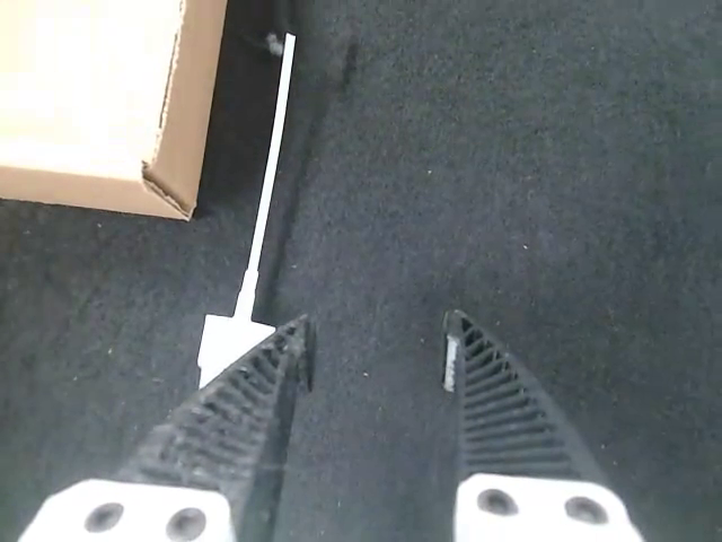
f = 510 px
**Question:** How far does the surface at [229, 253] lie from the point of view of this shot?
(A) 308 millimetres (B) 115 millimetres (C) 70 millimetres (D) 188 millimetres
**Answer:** D

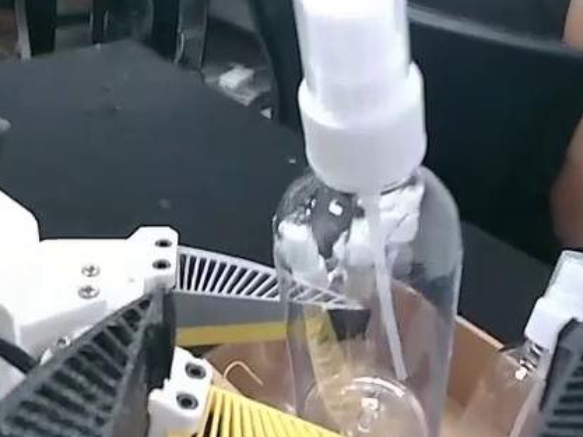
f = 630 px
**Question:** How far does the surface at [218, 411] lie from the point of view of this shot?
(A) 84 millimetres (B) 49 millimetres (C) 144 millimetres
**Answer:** C

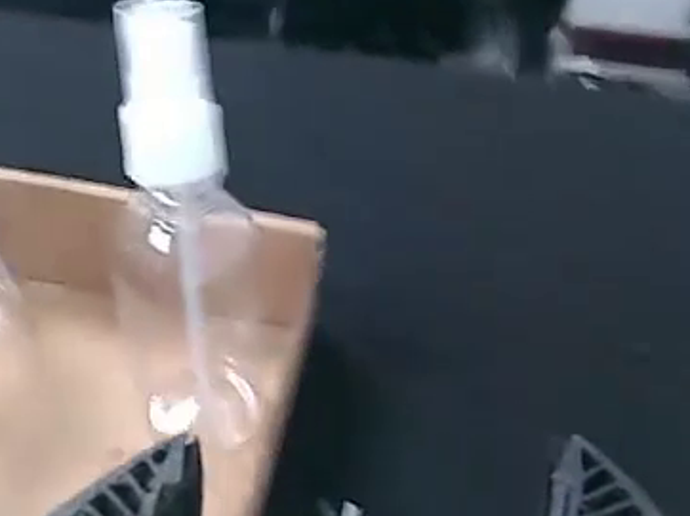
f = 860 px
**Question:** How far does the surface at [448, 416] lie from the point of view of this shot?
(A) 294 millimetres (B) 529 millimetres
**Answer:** A

